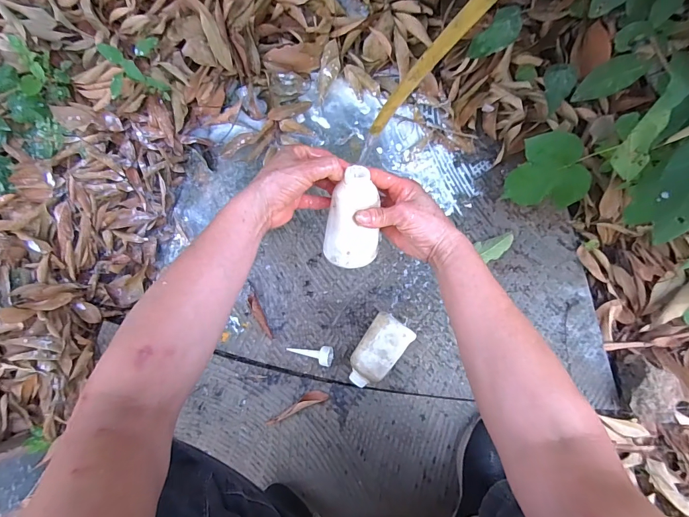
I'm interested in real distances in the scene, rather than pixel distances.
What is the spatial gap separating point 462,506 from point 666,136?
0.503 metres

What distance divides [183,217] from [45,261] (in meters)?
0.246

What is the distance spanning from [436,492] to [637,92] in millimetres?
663

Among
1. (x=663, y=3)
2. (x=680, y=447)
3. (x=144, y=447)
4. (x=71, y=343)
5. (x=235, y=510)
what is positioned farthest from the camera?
(x=71, y=343)

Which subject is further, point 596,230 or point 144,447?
point 596,230

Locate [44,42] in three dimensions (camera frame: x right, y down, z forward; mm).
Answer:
(-505, -362, 615)

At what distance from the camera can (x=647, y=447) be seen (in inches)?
21.24

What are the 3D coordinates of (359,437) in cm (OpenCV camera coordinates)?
(2.2, 27.2, 55.7)

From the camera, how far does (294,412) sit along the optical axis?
1.834 ft

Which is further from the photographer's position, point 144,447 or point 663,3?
point 663,3

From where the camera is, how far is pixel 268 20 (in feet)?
2.205

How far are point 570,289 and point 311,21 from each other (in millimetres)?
604

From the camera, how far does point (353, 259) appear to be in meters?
0.436

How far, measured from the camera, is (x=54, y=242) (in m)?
0.620

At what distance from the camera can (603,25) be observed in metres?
0.551

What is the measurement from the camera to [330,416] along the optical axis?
0.563m

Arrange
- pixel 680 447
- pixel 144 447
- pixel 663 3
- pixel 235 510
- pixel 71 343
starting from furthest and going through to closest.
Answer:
pixel 71 343 → pixel 680 447 → pixel 663 3 → pixel 235 510 → pixel 144 447

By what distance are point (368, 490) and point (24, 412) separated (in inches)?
23.03

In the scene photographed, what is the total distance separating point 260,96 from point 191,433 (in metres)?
0.582

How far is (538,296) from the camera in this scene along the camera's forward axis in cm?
58.7

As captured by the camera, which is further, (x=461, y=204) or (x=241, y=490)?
(x=461, y=204)

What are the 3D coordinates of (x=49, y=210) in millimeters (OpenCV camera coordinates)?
(-511, -82, 618)

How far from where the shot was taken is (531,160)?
1.817ft
